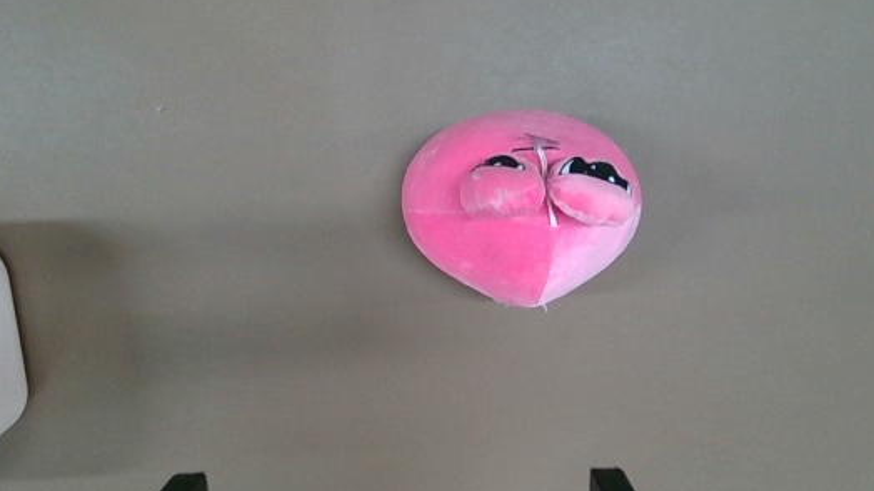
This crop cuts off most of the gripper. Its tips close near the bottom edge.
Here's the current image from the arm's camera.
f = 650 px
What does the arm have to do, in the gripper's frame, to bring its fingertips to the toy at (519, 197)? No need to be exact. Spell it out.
Two inches to the right, two inches up and nine inches forward
